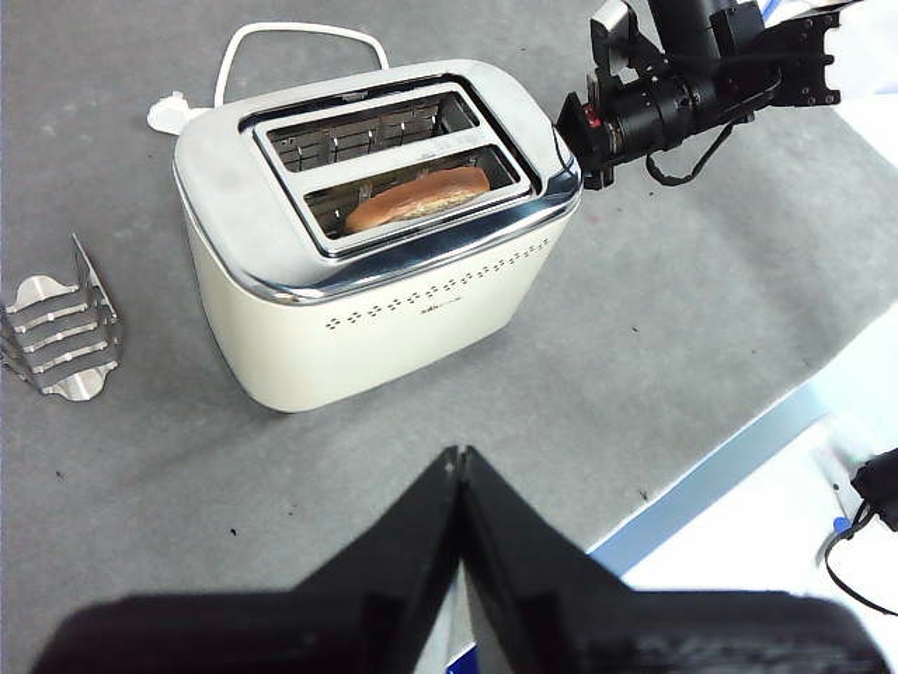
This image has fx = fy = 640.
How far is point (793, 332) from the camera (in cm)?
65.3
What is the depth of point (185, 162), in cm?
36.2
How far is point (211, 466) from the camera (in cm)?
45.8
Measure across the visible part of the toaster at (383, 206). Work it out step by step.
Actual size ≈ 21.8 cm
Endpoints: (351, 76), (423, 366)
Size in pixels = sqrt((423 - 351)^2 + (366 - 76)^2) = 299 px
